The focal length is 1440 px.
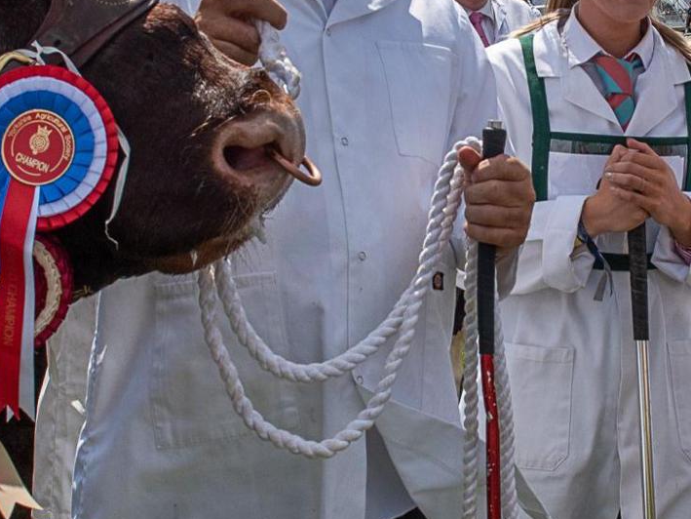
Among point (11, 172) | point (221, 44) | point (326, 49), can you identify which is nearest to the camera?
point (11, 172)

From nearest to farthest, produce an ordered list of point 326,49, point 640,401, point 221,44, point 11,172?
point 11,172, point 221,44, point 326,49, point 640,401

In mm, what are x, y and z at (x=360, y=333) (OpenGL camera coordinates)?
(30, -142, -2796)

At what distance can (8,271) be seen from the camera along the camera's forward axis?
2.00 meters

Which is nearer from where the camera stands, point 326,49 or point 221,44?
point 221,44

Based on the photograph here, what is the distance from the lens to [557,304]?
13.0ft

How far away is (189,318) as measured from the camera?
2727mm

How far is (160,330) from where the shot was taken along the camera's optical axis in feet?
8.99

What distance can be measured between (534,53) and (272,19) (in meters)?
1.81

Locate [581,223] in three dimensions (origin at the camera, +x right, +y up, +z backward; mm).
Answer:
(619, 93, -3740)

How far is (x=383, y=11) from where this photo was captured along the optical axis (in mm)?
2969

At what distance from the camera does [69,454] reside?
430 cm

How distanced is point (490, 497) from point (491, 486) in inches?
0.8

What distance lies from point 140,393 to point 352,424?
16.1 inches

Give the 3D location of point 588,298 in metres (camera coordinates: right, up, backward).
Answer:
(0.67, -0.11, -3.95)

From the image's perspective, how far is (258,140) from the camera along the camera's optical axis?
1996 millimetres

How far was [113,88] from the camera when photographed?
2.01 m

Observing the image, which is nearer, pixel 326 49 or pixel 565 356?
pixel 326 49

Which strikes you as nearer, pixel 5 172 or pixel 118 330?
pixel 5 172

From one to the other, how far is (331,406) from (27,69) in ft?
3.43

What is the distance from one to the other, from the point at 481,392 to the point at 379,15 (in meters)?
0.80

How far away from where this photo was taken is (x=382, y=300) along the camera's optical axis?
2.83 m

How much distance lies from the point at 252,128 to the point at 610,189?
183 cm
